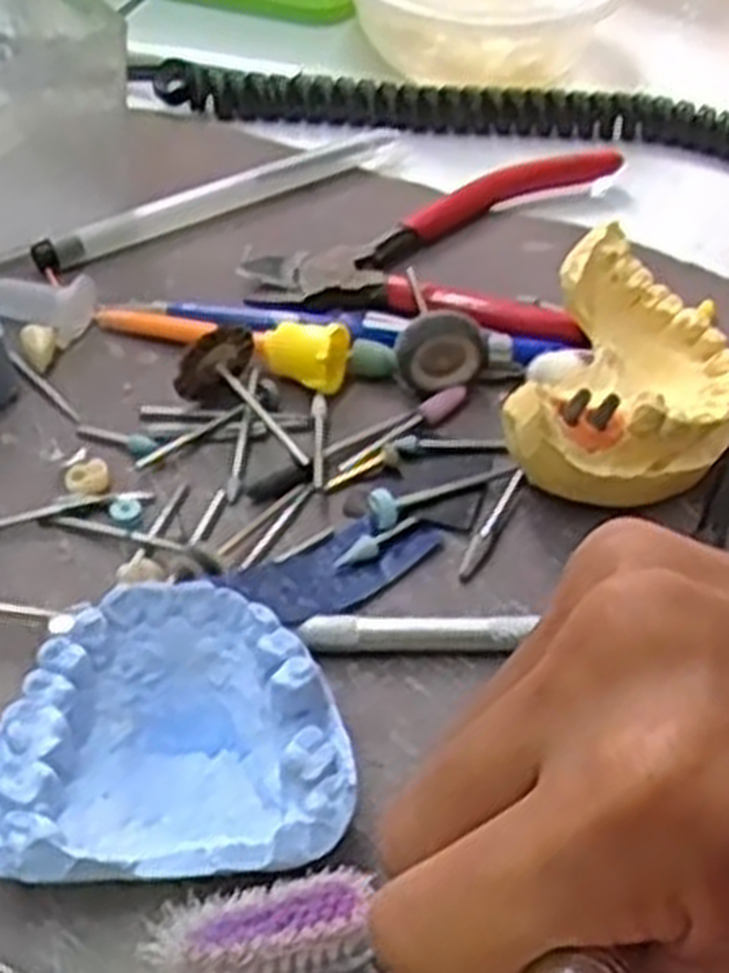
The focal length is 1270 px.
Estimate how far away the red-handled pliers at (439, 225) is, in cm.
39.0
